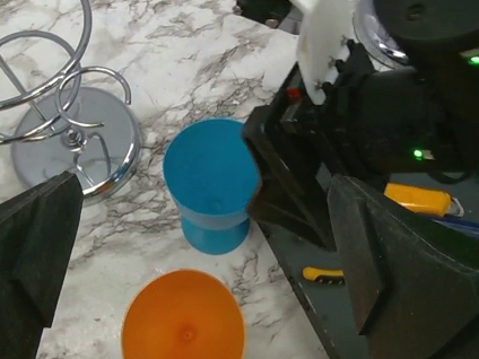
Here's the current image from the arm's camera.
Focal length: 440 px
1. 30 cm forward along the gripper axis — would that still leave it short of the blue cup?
no
